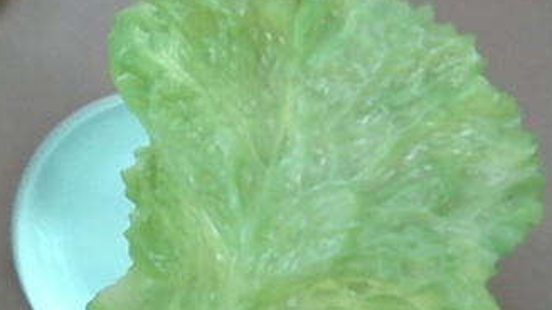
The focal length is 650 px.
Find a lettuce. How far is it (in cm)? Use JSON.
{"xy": [334, 184], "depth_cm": 15.2}
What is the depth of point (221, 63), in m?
0.150
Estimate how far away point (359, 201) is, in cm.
15.2
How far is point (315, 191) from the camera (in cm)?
15.1
